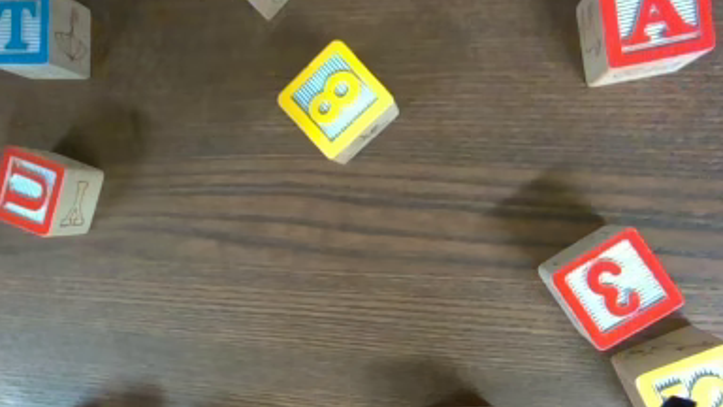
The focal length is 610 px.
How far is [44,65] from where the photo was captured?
23.4 centimetres

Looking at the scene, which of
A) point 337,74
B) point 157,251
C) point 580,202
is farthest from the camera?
point 157,251

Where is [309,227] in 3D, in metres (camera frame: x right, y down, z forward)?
(-0.022, 0.010, 0.249)

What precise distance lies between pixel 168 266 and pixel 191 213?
0.083ft

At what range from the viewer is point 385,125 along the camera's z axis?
241mm

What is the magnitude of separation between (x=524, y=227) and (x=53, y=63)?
0.638ft

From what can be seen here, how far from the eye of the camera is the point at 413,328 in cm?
24.4

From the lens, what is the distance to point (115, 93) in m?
0.259

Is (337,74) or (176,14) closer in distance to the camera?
(337,74)

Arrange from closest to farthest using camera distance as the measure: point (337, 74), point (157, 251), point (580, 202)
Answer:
1. point (337, 74)
2. point (580, 202)
3. point (157, 251)

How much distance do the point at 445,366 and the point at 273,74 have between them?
0.136 meters

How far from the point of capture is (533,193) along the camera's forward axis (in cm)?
23.9

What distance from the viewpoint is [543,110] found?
0.239 meters

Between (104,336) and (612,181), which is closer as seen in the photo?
(612,181)

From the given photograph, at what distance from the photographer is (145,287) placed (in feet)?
0.846

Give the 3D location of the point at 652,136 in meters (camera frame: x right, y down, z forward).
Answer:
(0.102, -0.023, 0.234)

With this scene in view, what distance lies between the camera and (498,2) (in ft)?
0.790

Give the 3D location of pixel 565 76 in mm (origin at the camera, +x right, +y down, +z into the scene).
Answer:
(73, -46, 238)

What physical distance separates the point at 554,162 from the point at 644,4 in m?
0.059

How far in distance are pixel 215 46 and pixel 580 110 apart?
0.144 m

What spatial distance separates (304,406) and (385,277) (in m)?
0.064

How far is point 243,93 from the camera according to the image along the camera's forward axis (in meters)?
0.252

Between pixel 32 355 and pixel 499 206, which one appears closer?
pixel 499 206
